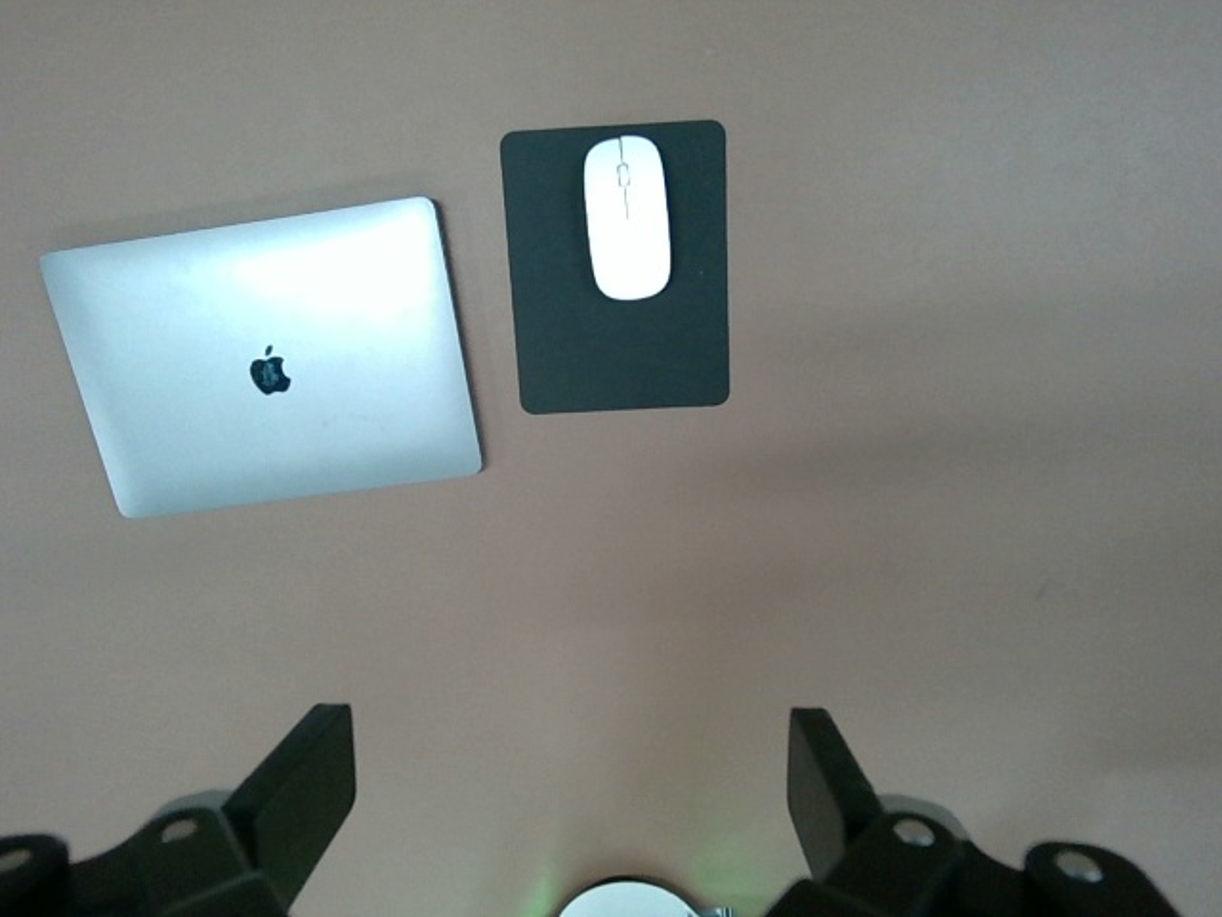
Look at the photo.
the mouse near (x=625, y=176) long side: 11.2 cm
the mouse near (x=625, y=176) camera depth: 52.2 cm
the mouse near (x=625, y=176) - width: 5.8 cm
